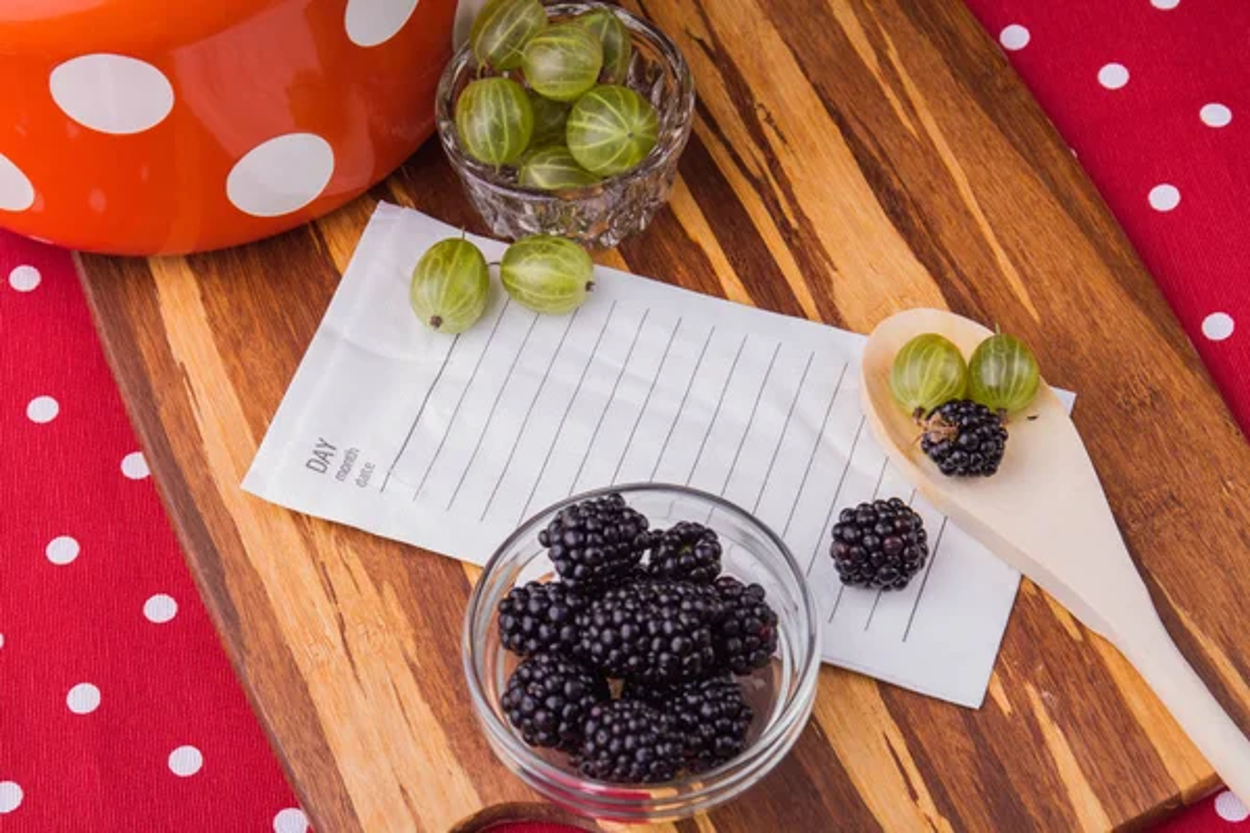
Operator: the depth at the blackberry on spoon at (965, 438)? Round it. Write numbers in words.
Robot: Twenty-five inches.
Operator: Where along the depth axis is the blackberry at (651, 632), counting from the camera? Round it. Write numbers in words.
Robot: Twenty-three inches.
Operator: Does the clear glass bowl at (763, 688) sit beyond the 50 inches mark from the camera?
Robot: No.
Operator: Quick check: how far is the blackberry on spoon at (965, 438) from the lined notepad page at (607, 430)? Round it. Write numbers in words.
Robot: Four inches.
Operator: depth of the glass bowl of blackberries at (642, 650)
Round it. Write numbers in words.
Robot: Twenty-three inches.
